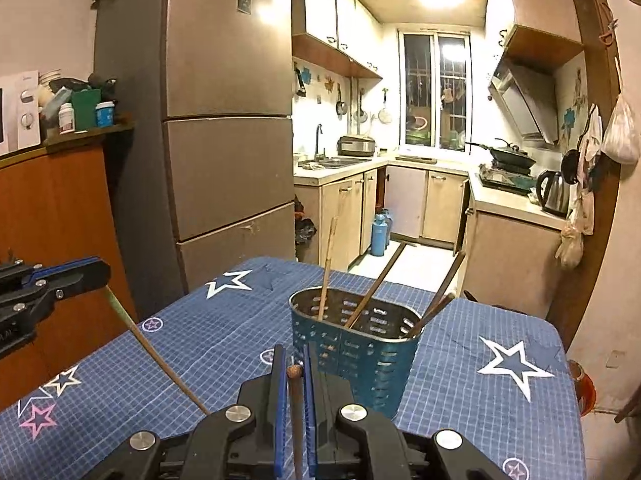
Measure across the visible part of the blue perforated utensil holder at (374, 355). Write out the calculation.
Real span ≈ 13.7 cm
Opposite edges: (292, 332), (411, 366)
Apparent span = √((411 - 292)² + (366 - 332)²) = 124 px
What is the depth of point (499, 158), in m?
1.565
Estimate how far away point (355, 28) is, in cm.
195.6
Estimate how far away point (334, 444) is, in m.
0.069
